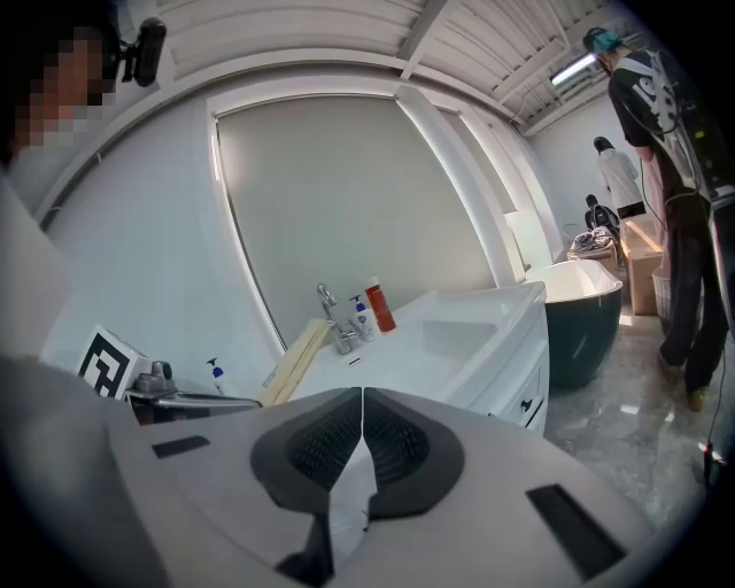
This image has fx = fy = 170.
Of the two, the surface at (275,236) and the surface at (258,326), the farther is the surface at (275,236).
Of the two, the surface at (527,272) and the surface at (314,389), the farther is the surface at (527,272).
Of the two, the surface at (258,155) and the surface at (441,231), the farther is the surface at (441,231).
